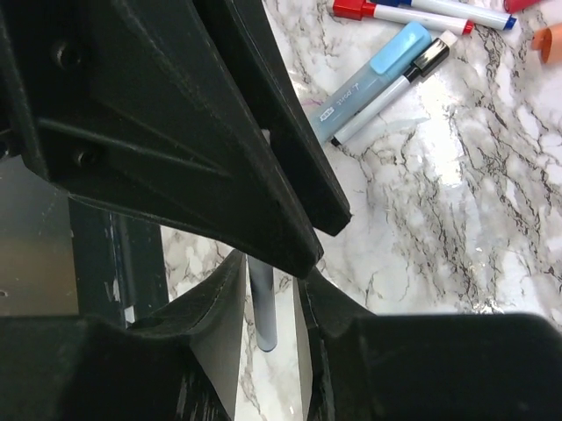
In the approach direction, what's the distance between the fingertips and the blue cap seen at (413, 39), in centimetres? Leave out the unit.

17.0

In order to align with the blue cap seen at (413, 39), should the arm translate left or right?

right

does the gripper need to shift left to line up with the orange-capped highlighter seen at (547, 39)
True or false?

False.

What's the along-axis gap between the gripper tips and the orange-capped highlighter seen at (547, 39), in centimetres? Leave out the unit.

14.2

